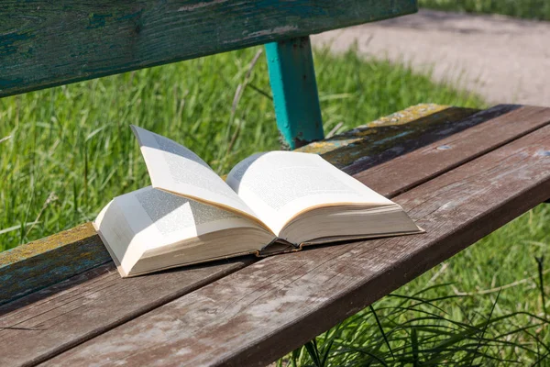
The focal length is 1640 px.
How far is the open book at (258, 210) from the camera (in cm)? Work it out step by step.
Opposite edges: (107, 251), (400, 206)
Real size ~ 24.4 cm
Apparent size = sqrt((400 - 107)**2 + (251 - 206)**2) = 296 px
Depth = focal length * real size / apparent size = 1640 * 24.4 / 296 = 135.2 cm
